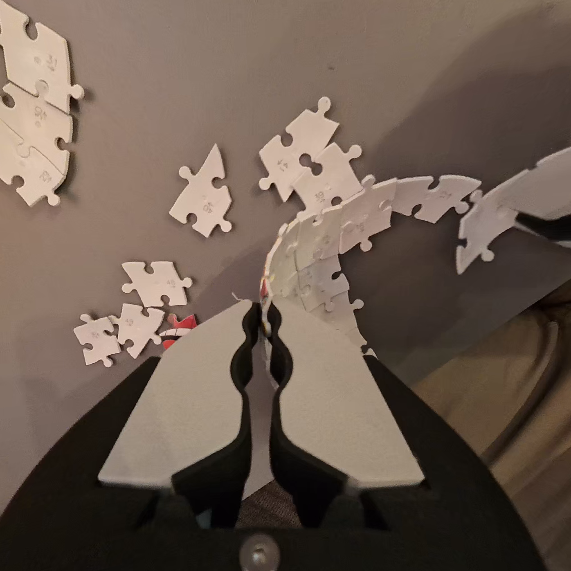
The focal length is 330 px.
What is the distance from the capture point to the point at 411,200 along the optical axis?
0.566 feet

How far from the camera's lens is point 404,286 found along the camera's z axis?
0.194 meters

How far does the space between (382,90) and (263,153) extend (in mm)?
58

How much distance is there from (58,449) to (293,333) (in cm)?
6.7

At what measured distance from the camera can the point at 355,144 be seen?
0.540 feet

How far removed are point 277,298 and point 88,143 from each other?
124 millimetres

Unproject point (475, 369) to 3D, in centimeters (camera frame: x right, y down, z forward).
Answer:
(15.4, 7.1, 27.5)

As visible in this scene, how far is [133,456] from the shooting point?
61 millimetres

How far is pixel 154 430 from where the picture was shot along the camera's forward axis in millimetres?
67

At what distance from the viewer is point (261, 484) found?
9.94 inches

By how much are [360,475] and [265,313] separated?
0.067m

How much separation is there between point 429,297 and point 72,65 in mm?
209

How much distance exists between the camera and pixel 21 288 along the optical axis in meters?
0.185

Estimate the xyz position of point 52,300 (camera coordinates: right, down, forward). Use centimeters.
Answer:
(-14.1, 1.0, 18.9)

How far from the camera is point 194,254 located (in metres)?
0.183

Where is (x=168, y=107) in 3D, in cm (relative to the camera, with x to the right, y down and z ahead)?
(-5.4, -8.0, 15.9)

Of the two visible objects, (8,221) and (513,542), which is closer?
(513,542)

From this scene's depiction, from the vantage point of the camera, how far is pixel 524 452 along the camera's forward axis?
0.848ft

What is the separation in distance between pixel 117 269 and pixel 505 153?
0.674 feet
